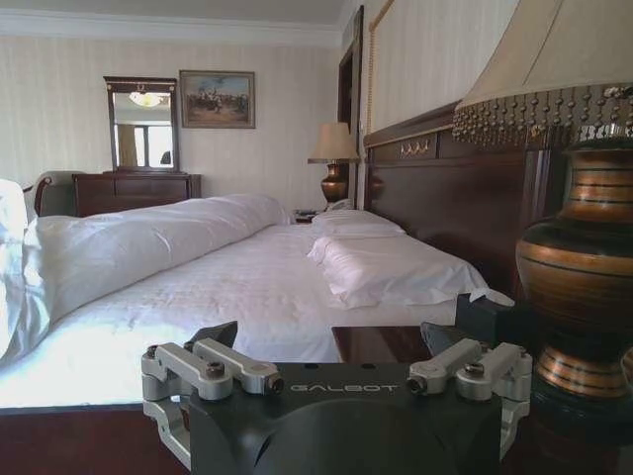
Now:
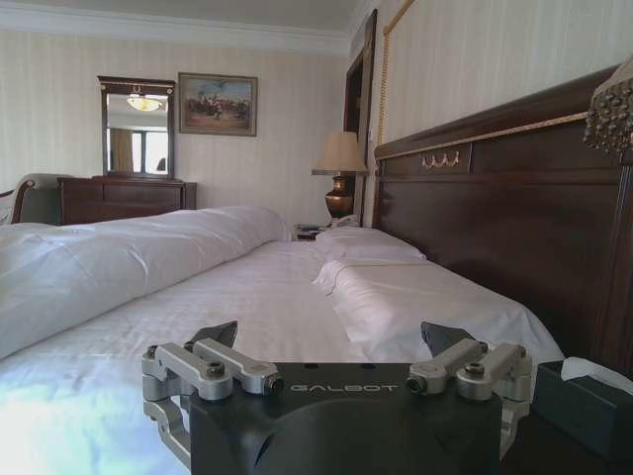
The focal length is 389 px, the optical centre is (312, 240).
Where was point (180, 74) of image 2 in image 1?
[181, 72]
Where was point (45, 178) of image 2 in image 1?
[60, 175]
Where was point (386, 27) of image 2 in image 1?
[371, 23]
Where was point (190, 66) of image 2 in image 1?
[190, 64]
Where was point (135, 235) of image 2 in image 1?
[157, 220]
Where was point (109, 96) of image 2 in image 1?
[114, 95]
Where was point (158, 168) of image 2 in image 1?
[162, 162]
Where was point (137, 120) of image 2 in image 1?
[140, 115]
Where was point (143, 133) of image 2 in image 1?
[145, 127]
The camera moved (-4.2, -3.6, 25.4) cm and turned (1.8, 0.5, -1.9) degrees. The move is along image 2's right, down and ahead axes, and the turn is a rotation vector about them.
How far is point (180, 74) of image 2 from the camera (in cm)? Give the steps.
In image 1: (181, 72)
Lens distortion: small
Without the rotation = (181, 72) rotated by (-1.8, -0.5, 1.9) degrees = (184, 82)
Parallax in y = 82 - 74 = 8 px, too small to triangulate
Depth by eye ≈ 395.6 cm
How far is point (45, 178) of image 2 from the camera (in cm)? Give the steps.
In image 1: (60, 175)
Lens distortion: small
Without the rotation = (60, 175) rotated by (-1.8, -0.5, 1.9) degrees = (59, 179)
Parallax in x = 59 - 45 = 14 px
Pixels from centre = 59 - 312 = -253 px
Depth = (focal length × move right - pixels from centre × move ahead) / parallax = (389 × (-4.2) - (-253) × 25.4) / 14 = (-1633.8 - (-6426.2)) / 14 = 4792.4 / 14 = 342.3 cm
